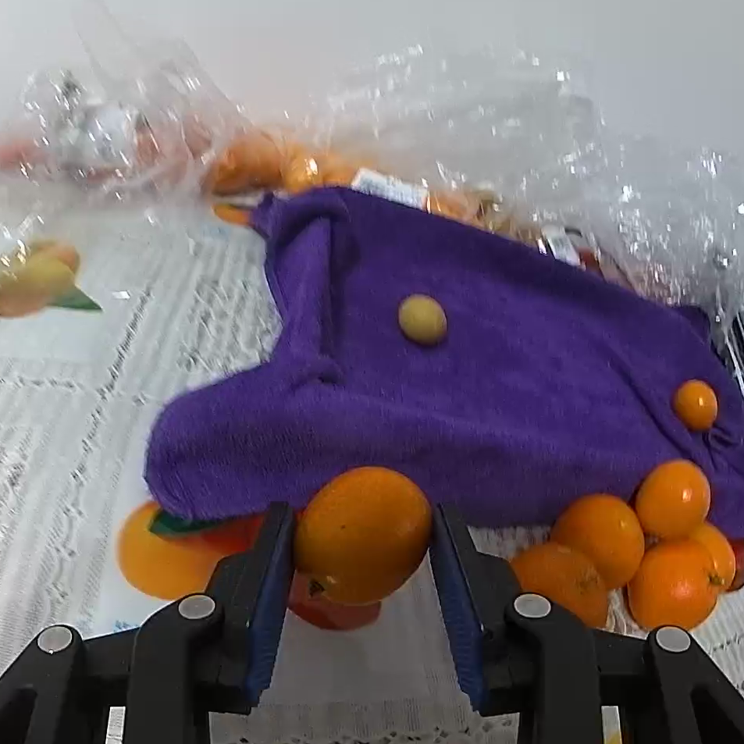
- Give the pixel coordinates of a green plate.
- I can't see the green plate here.
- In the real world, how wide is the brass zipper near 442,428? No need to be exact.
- No brass zipper in view, so I can't say.
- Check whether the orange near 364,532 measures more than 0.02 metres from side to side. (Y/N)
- Y
